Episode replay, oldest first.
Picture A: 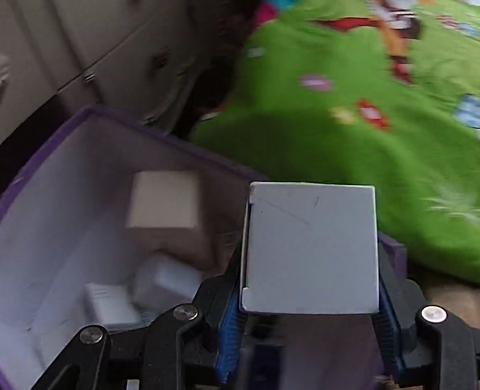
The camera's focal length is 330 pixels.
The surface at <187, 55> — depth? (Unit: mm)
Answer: 492 mm
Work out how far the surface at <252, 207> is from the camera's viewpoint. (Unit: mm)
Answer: 101 mm
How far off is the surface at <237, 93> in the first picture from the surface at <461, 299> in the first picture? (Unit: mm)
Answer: 224 mm
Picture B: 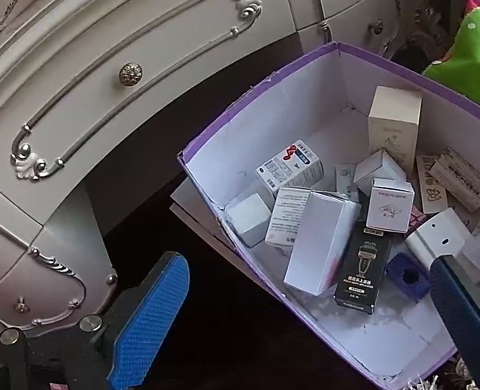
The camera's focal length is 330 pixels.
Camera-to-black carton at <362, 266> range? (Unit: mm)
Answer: 288 mm
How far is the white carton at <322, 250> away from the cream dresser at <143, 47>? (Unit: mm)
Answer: 288 mm
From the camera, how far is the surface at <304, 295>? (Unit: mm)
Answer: 332 mm
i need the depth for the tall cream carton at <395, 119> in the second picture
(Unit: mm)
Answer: 287 mm
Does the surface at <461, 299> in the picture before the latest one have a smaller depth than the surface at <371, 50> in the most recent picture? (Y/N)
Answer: Y
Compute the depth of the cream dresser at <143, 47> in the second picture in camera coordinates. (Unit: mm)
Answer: 338 mm
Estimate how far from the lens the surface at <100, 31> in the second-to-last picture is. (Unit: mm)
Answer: 317 mm
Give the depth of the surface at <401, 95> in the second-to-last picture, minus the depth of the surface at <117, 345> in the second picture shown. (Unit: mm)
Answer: 184 mm
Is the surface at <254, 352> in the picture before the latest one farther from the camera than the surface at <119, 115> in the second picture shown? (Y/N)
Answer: N
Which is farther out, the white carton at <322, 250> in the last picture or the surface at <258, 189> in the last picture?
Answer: the surface at <258, 189> in the last picture
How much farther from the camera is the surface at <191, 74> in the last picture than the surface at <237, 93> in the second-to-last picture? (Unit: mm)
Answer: 144 mm
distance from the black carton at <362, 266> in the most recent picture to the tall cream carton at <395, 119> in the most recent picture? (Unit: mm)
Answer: 146 mm
